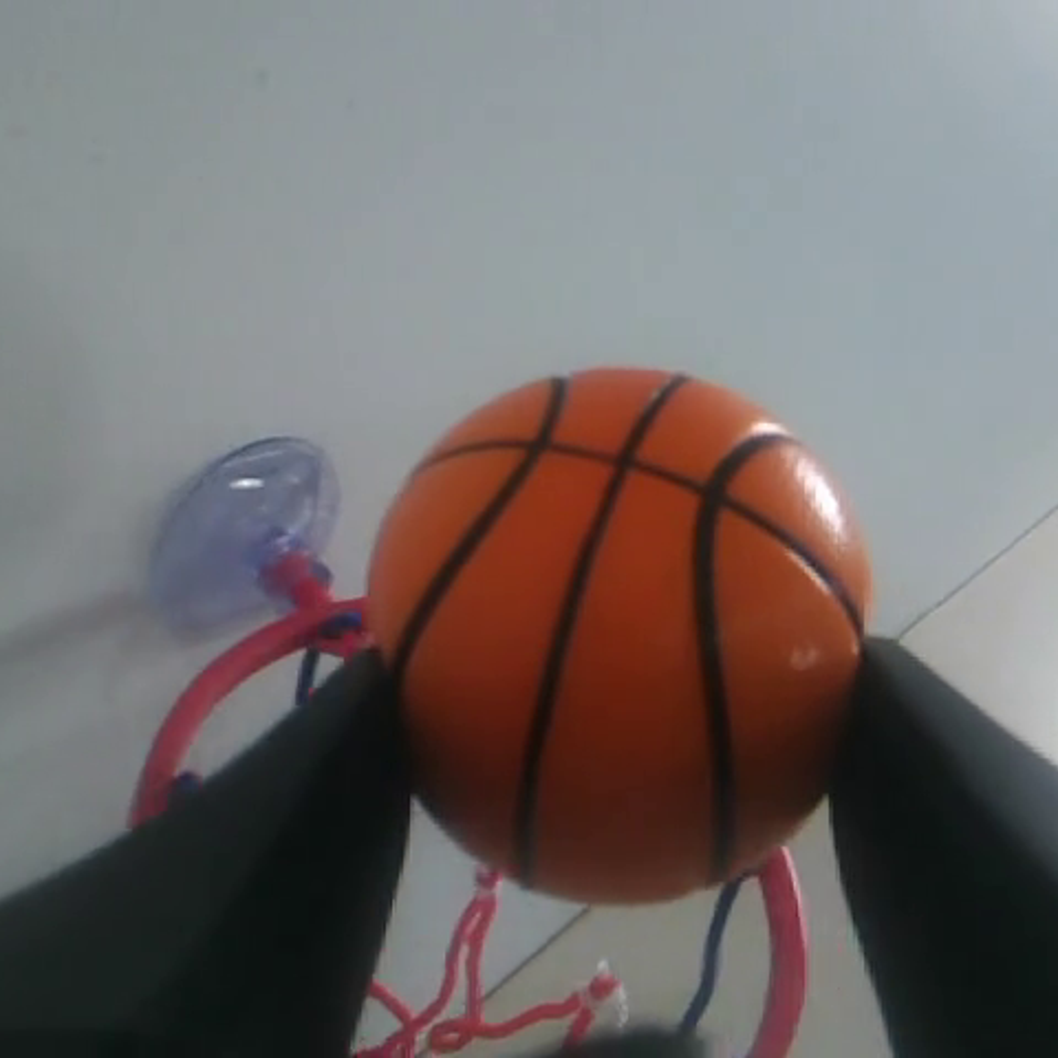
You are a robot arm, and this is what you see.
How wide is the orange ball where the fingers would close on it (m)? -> Around 0.052 metres
